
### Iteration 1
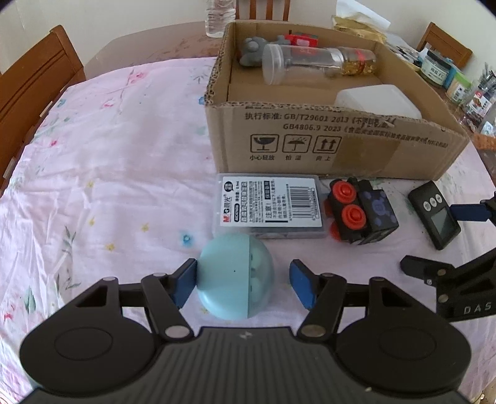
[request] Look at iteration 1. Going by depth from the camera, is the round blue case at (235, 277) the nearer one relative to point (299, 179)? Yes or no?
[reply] Yes

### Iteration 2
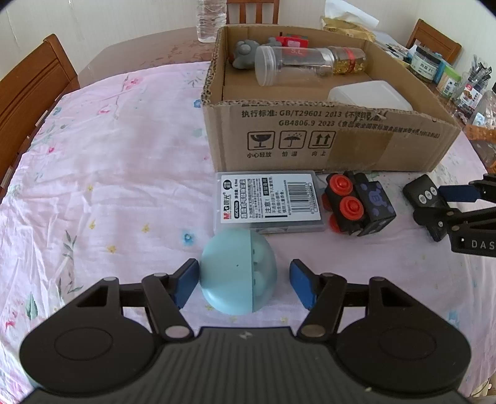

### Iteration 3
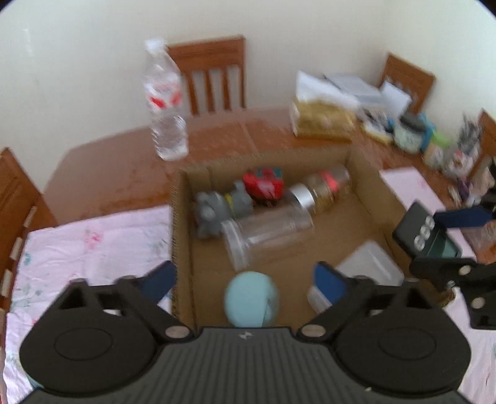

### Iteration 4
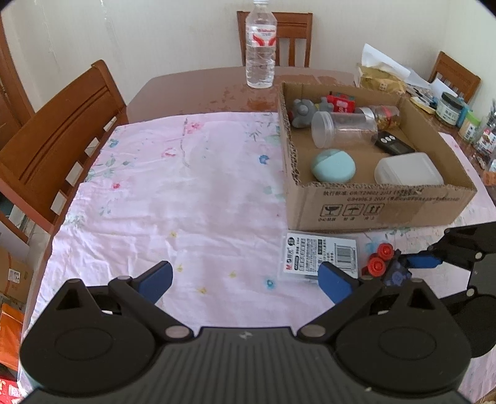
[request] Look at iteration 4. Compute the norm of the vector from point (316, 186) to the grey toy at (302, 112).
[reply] About 17.8 cm apart.
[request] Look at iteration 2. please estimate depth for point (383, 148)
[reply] Somewhere near 17.1 cm.
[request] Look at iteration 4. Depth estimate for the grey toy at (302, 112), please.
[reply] 31.0 cm, roughly.
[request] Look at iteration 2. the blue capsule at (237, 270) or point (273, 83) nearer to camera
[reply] That's the blue capsule at (237, 270).
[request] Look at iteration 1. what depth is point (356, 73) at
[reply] 27.4 cm, roughly.
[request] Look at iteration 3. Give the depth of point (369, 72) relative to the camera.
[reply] About 112.6 cm.
